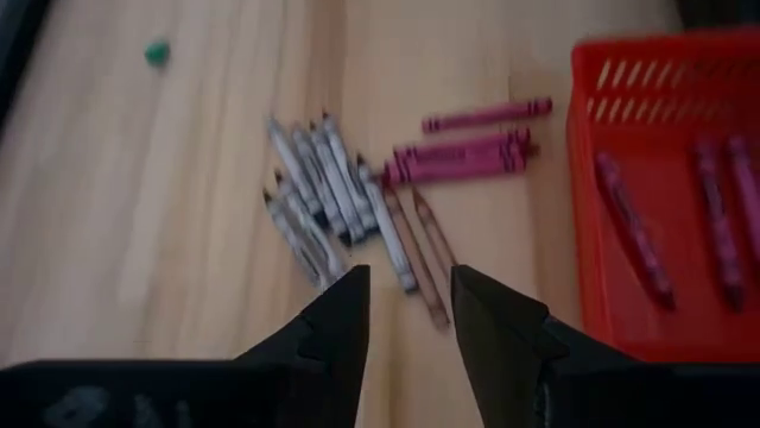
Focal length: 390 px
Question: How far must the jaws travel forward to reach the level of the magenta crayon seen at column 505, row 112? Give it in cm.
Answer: Around 14.9cm

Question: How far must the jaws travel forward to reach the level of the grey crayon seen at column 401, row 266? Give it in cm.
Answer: Around 9.3cm

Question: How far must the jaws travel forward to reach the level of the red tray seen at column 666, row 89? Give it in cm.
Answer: Around 11.5cm

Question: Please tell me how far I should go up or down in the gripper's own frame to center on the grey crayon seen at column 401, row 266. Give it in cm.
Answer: 4.2cm down

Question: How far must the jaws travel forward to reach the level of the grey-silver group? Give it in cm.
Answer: Around 12.5cm

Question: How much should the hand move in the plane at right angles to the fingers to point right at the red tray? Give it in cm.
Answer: 13.9cm right; 5.0cm up

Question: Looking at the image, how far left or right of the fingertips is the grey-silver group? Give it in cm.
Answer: 4.3cm left

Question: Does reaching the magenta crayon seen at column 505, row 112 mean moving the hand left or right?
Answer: Right

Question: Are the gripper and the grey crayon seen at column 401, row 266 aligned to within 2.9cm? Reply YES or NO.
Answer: NO

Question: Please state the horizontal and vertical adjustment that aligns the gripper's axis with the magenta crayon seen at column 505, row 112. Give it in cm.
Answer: 6.5cm right; 3.5cm up

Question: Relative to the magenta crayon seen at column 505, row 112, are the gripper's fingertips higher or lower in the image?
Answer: Lower

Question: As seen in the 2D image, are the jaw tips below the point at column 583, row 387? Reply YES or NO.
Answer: NO

